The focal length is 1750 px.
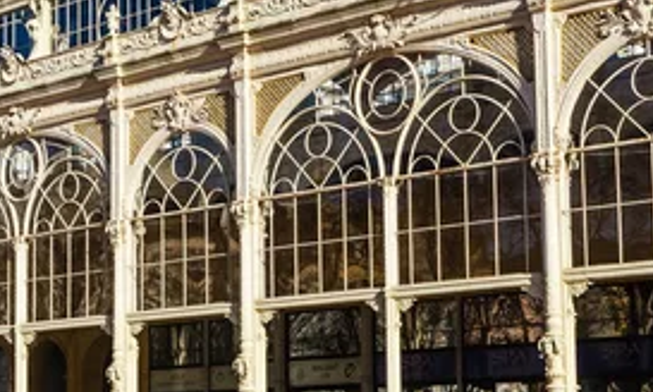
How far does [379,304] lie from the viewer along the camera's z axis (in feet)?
88.7

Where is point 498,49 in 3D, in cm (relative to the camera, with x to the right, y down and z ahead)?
(254, -217, 2591)

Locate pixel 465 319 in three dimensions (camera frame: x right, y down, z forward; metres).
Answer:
(2.74, 2.44, 34.82)

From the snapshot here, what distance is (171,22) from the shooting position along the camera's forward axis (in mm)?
30412

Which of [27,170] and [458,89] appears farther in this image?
[27,170]

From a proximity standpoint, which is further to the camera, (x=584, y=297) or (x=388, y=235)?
(x=584, y=297)

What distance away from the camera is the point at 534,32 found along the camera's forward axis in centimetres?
2526

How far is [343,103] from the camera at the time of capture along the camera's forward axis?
2805 centimetres

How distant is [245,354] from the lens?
28705 mm

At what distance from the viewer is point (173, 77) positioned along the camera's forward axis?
30519mm

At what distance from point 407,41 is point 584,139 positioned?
368 centimetres

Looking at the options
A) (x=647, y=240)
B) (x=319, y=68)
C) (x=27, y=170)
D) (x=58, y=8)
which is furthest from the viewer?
(x=58, y=8)

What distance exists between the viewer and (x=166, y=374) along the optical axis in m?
40.4

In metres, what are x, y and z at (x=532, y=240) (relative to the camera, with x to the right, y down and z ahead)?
(2.94, 0.63, 25.23)

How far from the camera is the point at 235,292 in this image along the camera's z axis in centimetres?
2925

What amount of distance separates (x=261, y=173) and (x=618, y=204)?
22.5 feet

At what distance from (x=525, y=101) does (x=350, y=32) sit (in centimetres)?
361

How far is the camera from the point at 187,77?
3027 cm

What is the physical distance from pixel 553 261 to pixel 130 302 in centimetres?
923

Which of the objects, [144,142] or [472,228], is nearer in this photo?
[472,228]

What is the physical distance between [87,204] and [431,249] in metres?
8.18

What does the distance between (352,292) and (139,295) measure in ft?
16.9

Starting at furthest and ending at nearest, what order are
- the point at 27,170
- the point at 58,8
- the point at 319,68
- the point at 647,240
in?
the point at 58,8, the point at 27,170, the point at 319,68, the point at 647,240
